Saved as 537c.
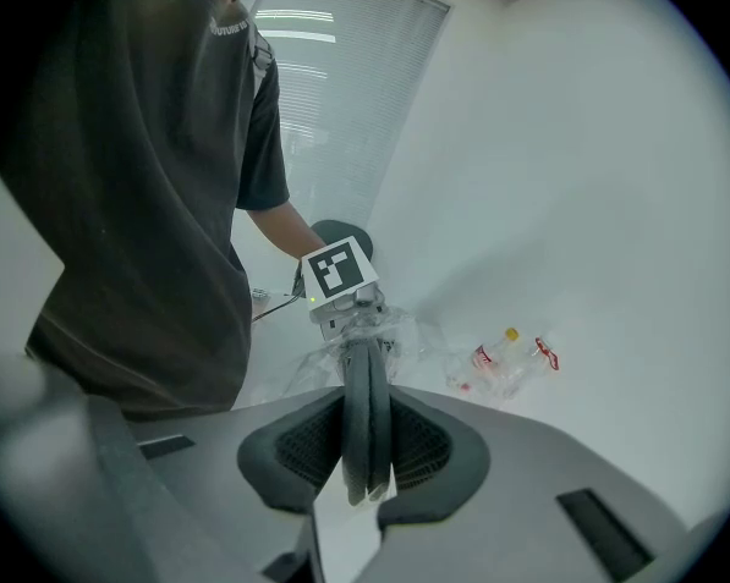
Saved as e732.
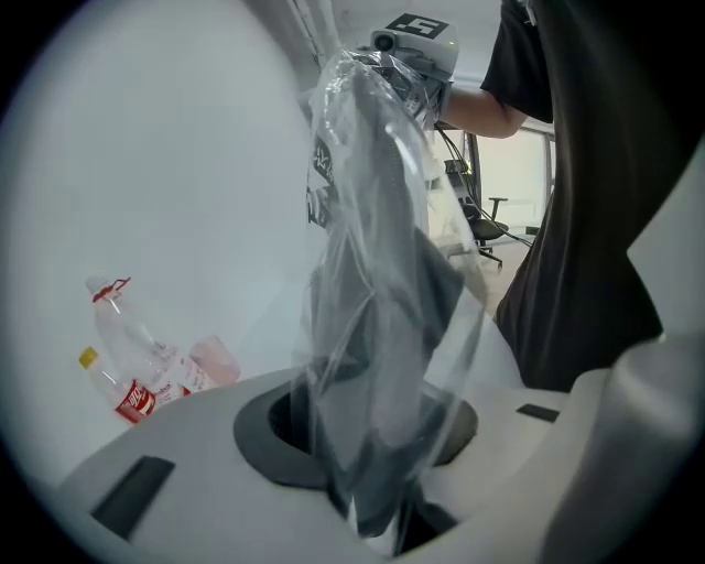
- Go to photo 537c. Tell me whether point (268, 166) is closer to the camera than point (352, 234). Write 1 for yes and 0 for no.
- 1
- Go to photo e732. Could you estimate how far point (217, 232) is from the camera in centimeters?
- 34.4 cm
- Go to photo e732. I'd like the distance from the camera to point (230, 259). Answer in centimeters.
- 38.5 cm
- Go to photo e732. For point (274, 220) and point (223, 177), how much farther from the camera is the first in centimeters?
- 26.1 cm
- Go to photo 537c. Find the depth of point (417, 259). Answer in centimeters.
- 79.0 cm
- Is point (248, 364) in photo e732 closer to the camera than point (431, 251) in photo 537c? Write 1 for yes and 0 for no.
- 1
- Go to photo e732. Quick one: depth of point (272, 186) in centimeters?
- 61.4 cm
